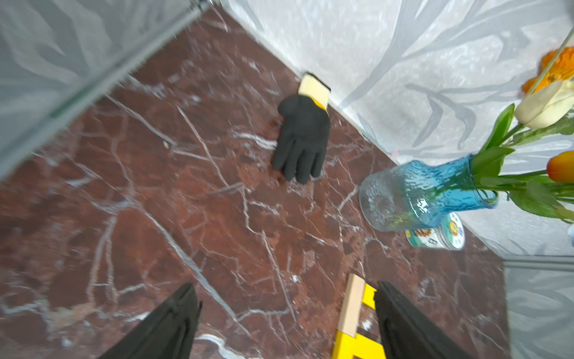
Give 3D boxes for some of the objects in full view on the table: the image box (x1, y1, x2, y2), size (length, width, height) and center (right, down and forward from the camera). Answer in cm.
- black work glove: [272, 95, 330, 184], [16.5, 11.8, 5.0], [2.7, -7.8, 38.5] cm

